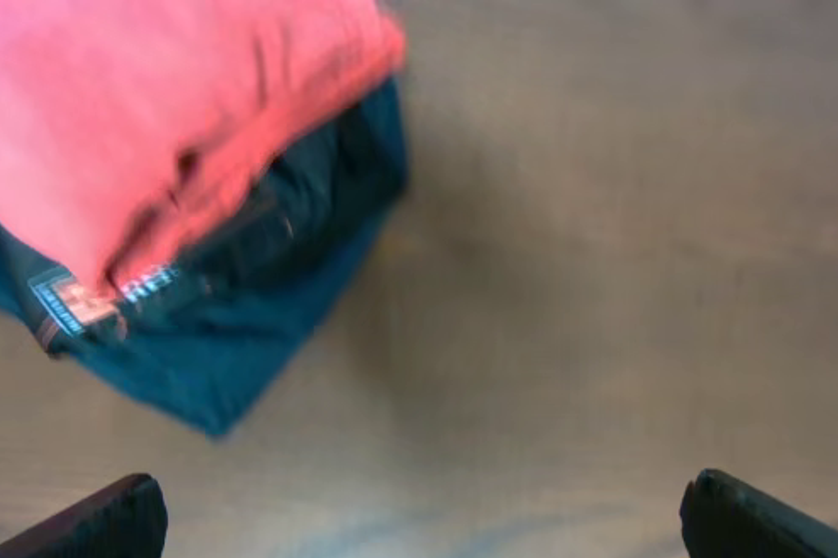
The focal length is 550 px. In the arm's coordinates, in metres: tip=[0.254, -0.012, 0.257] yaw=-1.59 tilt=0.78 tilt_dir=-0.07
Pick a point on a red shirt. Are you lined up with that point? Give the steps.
Red shirt: pixel (102, 117)
Going straight down, the gripper lands at: (399, 492)
Gap right in the image ≈ -0.139 m
Gap up in the image ≈ 0.157 m
Image right, in the arm's axes = (cos(yaw), sin(yaw)) = (cos(-1.59), sin(-1.59)) = (-0.019, -1.000)
Image up, in the arm's axes = (-sin(yaw), cos(yaw)) = (1.000, -0.019)
Move = gap right × image right + gap up × image up = -0.139 × (-0.019, -1.000) + 0.157 × (1.000, -0.019) = (0.160, 0.136) m
New position = tip + move = (0.254, -0.012) + (0.160, 0.136) = (0.414, 0.124) m
Length of the move = √(0.160² + 0.136²) = 0.210 m
Lined up (within 0.02 m)? 0.210 ≥ 0.02, so no
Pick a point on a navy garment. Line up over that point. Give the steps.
Navy garment: pixel (228, 346)
Going straight down, the gripper lands at: (399, 492)
Gap right in the image ≈ -0.103 m
Gap up in the image ≈ 0.079 m
Image right, in the arm's axes = (cos(yaw), sin(yaw)) = (cos(-1.59), sin(-1.59)) = (-0.019, -1.000)
Image up, in the arm's axes = (-sin(yaw), cos(yaw)) = (1.000, -0.019)
Move = gap right × image right + gap up × image up = -0.103 × (-0.019, -1.000) + 0.079 × (1.000, -0.019) = (0.081, 0.101) m
New position = tip + move = (0.254, -0.012) + (0.081, 0.101) = (0.335, 0.089) m
Length of the move = √(0.081² + 0.101²) = 0.129 m
Lined up before moving (within 0.02 m)? 0.129 ≥ 0.02, so no
